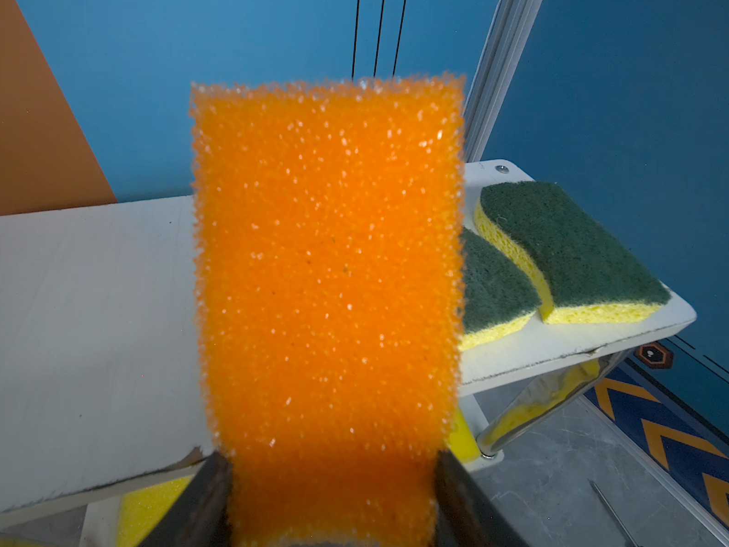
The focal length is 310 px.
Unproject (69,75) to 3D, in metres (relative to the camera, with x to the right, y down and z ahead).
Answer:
(-0.266, -0.168, 0.247)

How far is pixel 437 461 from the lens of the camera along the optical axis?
3.19 inches

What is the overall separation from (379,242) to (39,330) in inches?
8.03

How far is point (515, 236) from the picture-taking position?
0.222 m

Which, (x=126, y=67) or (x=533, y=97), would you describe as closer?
(x=126, y=67)

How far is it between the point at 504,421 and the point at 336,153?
39.2 centimetres

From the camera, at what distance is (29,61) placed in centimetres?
22.7

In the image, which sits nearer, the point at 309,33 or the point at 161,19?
the point at 161,19

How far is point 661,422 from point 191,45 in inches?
31.92

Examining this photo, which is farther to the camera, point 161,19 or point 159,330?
point 161,19

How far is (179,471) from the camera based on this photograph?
12.7 centimetres

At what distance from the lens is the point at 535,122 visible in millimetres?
537

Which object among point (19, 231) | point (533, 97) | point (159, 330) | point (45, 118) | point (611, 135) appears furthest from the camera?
point (533, 97)

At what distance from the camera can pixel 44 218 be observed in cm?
21.0

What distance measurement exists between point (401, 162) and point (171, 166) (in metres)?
0.374

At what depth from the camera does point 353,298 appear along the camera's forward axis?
0.249 feet

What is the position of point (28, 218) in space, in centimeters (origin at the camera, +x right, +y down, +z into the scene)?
(-25.7, -4.0, 20.8)

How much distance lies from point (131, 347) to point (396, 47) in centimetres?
46.1

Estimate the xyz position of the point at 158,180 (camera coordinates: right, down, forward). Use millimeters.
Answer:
(-249, -105, 346)

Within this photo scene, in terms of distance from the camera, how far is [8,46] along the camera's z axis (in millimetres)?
216

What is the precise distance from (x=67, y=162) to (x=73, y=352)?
24.8cm

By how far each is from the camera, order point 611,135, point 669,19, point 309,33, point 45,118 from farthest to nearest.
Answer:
point 611,135, point 669,19, point 309,33, point 45,118

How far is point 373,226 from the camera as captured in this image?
0.076 m
